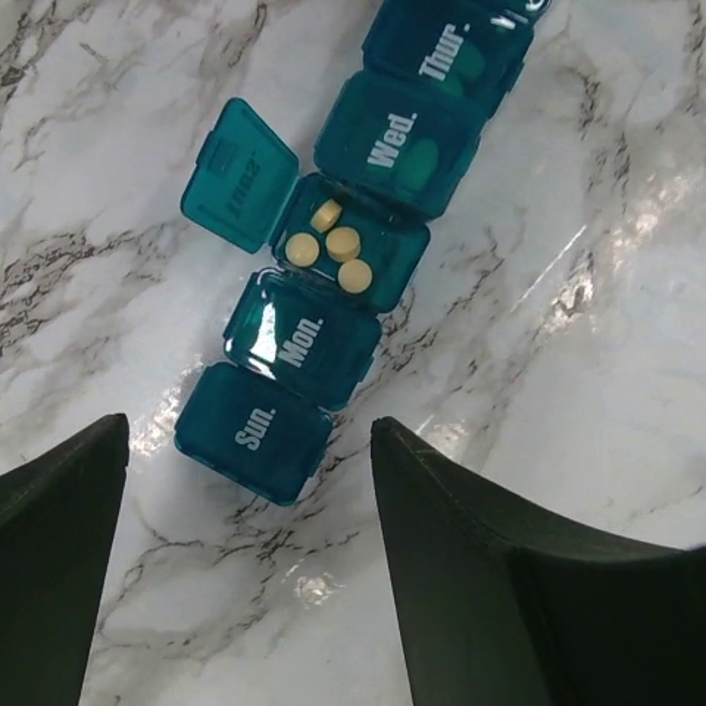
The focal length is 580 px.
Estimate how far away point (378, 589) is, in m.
0.188
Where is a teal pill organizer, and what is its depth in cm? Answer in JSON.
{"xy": [296, 334], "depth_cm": 15.9}
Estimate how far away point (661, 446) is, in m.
0.177
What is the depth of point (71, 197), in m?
0.185
